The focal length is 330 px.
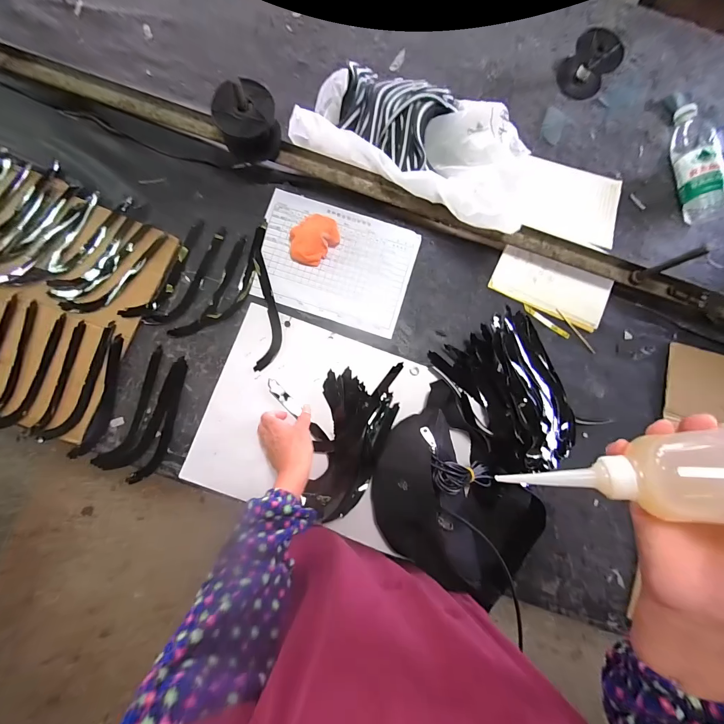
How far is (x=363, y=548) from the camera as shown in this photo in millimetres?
479

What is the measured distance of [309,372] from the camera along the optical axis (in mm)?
589

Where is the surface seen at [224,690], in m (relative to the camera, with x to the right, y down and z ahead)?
(-0.102, 0.244, 0.245)

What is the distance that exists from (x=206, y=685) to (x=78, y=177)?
801 mm

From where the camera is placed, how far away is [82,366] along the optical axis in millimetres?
567

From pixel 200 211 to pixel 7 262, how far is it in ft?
1.11

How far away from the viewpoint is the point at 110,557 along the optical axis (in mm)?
1297

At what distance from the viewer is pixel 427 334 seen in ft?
1.99

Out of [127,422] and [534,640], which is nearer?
[127,422]

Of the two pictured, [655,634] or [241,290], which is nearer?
[655,634]

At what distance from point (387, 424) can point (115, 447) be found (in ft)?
1.52

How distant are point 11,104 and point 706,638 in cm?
118.4

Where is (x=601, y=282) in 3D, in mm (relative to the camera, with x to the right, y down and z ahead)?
(453, -150, 624)

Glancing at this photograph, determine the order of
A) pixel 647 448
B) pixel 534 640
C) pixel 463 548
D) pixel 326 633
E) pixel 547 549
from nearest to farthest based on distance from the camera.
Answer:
pixel 647 448 < pixel 326 633 < pixel 463 548 < pixel 547 549 < pixel 534 640

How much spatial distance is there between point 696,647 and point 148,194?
2.923 ft

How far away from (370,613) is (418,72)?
3.020 ft

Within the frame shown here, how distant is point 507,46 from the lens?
0.70m

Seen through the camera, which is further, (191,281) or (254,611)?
(191,281)

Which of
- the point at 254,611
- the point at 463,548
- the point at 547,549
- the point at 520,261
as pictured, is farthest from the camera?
the point at 520,261

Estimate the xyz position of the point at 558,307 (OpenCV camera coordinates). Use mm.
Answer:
(374, -103, 628)

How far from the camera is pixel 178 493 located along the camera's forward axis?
4.316ft

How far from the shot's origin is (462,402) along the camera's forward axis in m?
0.56

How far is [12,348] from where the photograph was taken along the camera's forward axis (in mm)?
567
